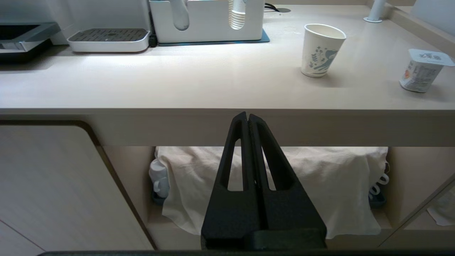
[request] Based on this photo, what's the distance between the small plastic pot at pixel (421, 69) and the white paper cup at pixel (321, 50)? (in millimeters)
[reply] roughly 177 mm
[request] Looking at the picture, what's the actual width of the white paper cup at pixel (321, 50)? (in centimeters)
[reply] roughly 6.6 cm
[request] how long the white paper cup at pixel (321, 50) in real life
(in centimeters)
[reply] roughly 10.1 cm
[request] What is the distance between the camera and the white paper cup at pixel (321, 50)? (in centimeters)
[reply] roughly 43.8 cm
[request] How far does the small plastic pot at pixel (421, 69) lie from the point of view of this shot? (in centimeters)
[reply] roughly 41.3 cm
